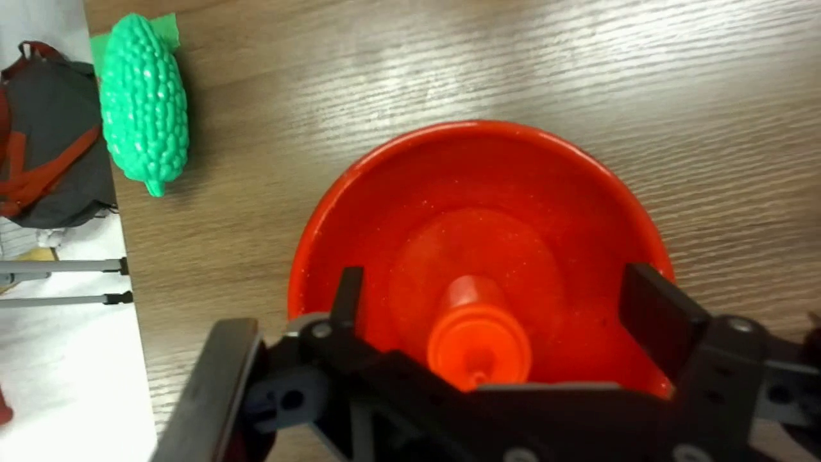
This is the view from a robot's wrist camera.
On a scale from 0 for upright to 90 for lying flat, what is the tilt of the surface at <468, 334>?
87 deg
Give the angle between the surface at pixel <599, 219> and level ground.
68 deg
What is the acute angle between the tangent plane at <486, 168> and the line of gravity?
26 deg
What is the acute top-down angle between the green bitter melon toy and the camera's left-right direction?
86 deg
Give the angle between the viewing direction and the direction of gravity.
11 deg
